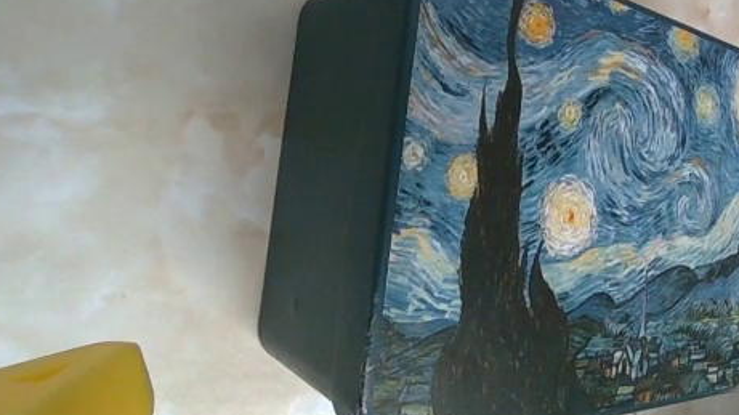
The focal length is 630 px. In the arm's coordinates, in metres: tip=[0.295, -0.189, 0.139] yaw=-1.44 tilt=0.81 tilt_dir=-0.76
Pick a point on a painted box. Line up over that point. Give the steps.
Painted box: pixel (518, 225)
Where the gripper would land: (202, 264)
Gap right in the image ≈ 0.059 m
Gap up in the image ≈ 0.015 m
Image right, in the arm's axes = (cos(yaw), sin(yaw)) = (cos(-1.44), sin(-1.44)) = (0.130, -0.991)
Image up, in the arm's axes = (-sin(yaw), cos(yaw)) = (0.991, 0.130)
Move = gap right · image right + gap up · image up = 0.059 · (0.130, -0.991) + 0.015 · (0.991, 0.130) = (0.023, -0.057) m
Goal = tip + move = (0.295, -0.189) + (0.023, -0.057) = (0.318, -0.246) m
Length of the move = √(0.023² + (-0.057)²) = 0.061 m
Lined up before moving (within 0.02 m)? 0.061 ≥ 0.02, so no
